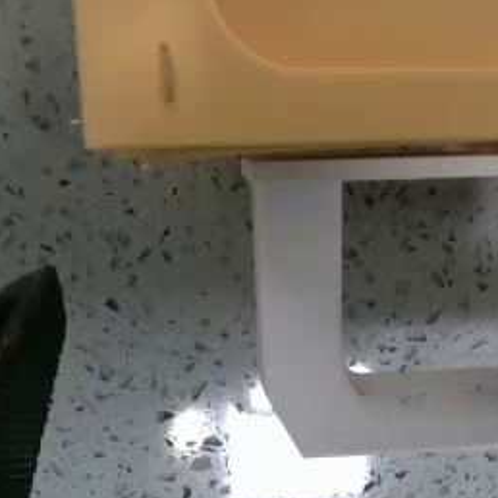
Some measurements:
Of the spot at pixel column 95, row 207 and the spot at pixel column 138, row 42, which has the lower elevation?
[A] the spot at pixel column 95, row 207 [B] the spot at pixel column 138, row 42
[A]
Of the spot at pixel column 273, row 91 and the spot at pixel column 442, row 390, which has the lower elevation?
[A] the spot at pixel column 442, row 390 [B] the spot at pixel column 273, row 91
[A]
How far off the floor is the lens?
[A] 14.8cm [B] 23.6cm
[A]
